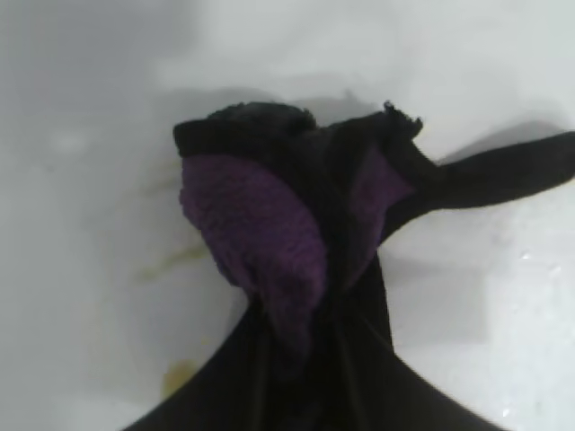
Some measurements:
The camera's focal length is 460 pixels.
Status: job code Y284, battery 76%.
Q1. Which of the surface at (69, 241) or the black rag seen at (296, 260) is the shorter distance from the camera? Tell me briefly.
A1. The nearer one is the black rag seen at (296, 260).

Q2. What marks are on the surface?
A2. Faint yellowish smudges

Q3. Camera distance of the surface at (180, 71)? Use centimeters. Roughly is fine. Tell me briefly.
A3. The depth is 14 centimeters.

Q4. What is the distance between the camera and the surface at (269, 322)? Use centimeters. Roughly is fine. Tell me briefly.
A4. It's about 10 centimeters away.

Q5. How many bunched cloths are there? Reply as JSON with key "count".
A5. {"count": 1}

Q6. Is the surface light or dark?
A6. The surface is light.

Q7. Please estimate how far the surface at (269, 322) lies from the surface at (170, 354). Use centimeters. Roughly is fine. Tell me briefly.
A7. approx 6 centimeters

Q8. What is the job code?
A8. The job code is Y284.

